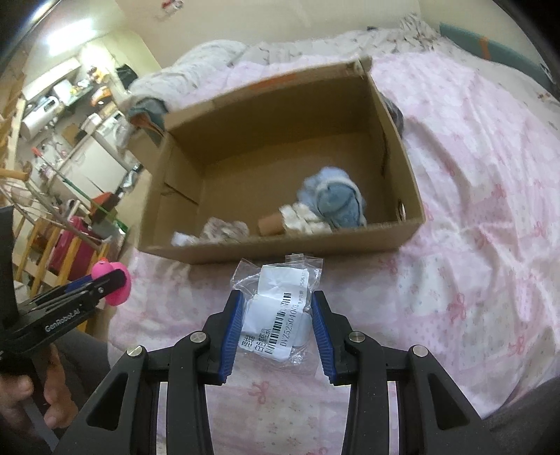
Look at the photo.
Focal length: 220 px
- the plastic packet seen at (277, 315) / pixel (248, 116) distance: 9.8 inches
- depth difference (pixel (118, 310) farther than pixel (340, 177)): 3.9 inches
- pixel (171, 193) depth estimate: 10.7 inches
